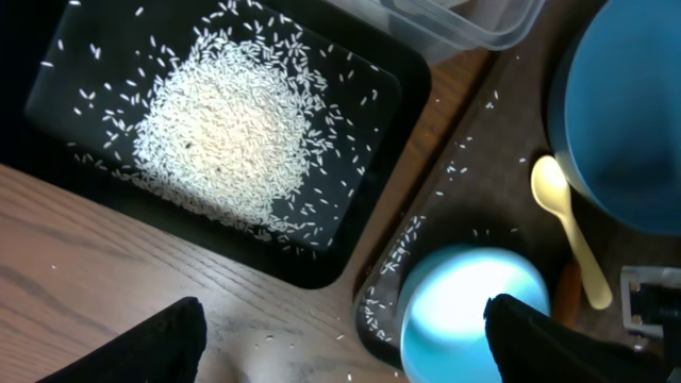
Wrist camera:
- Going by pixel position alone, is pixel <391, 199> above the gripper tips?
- Yes.
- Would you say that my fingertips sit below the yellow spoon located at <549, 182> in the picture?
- Yes.
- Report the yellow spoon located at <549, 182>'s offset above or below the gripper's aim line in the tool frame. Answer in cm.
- 4.9 cm down.
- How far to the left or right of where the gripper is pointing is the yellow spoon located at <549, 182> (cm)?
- 17.6 cm right.
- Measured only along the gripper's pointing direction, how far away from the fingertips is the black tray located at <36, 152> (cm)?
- Approx. 16.3 cm.
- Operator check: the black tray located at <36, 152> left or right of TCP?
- Left.
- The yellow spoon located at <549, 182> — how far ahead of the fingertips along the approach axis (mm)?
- Approx. 195 mm.
